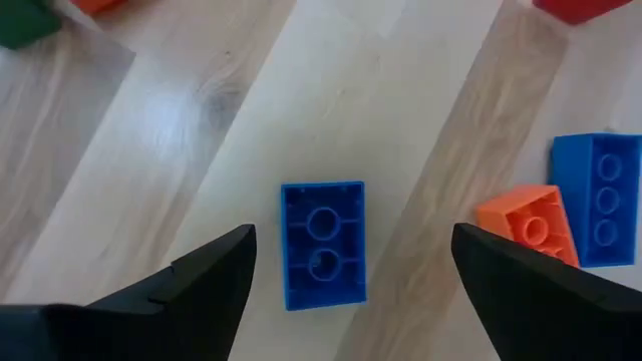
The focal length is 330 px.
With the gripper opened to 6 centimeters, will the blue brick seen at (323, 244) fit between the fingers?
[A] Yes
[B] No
A
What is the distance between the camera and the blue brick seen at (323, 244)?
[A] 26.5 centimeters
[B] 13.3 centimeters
B
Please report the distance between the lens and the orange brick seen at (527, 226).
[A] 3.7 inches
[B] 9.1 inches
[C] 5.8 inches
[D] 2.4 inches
C
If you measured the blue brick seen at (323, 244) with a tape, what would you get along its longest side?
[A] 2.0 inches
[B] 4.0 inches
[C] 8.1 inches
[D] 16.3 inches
A
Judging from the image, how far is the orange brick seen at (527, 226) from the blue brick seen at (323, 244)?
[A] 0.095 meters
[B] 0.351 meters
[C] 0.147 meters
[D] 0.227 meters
A
